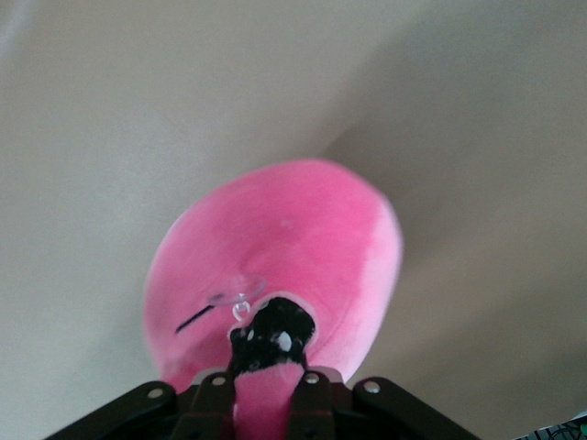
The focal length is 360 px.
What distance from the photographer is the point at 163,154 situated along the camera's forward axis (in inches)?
19.57

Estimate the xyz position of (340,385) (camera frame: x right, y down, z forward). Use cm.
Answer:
(1.5, 5.6, 12.0)

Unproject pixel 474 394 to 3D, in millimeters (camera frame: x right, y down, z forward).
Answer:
(335, 325, 659)

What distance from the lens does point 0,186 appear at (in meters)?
0.549

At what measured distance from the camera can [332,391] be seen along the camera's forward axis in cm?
11.9

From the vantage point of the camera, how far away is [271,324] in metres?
0.137

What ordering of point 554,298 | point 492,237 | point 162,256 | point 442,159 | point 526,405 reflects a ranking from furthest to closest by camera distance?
point 526,405 > point 554,298 > point 492,237 > point 442,159 > point 162,256

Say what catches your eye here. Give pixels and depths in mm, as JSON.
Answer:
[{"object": "pink toy", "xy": [303, 238], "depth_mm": 183}]

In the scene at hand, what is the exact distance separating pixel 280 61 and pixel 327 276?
1.088 feet

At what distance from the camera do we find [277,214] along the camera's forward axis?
0.620 ft

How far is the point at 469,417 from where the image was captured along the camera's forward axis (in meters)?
0.691

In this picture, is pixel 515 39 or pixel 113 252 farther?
pixel 113 252

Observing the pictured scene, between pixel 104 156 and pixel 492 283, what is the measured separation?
610 mm

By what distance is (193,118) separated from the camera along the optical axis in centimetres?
46.9

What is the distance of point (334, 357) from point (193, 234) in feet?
0.329

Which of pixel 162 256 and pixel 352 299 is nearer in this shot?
pixel 352 299

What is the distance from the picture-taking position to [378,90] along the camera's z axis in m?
0.429

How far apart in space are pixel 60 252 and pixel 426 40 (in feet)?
2.087
